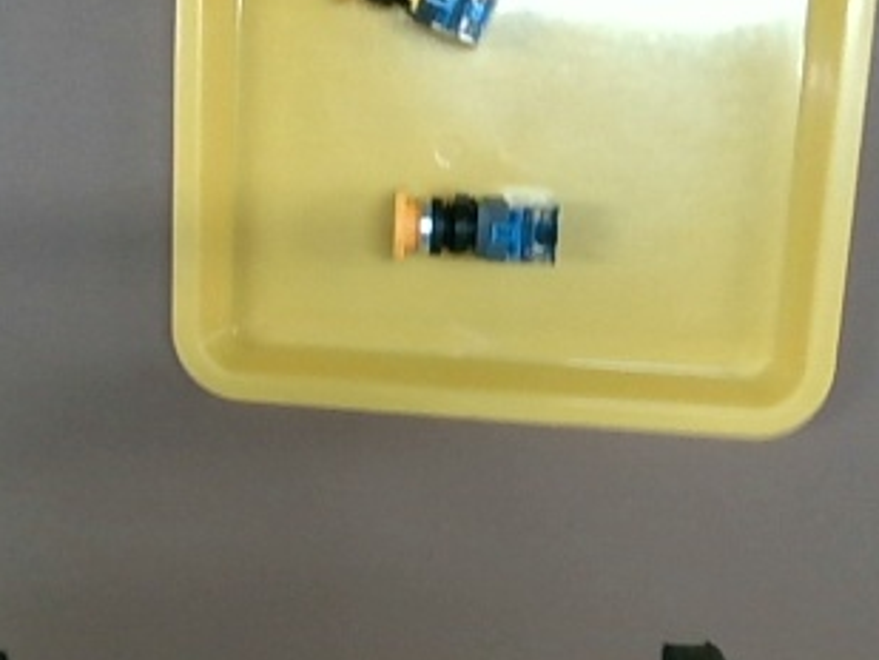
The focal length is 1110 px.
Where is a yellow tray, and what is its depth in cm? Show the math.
Location: (667, 75)
Edge pixels: (179, 137), (855, 165)
Size in pixels = √((855 − 179)² + (165 − 137)²) = 677 px
Physical size ≈ 33.1 cm
Depth = focal length × physical size / size in pixels = 1110 × 33.1 / 677 = 54.3 cm
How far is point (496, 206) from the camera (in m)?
0.537
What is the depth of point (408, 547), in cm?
60.2
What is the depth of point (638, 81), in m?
0.551
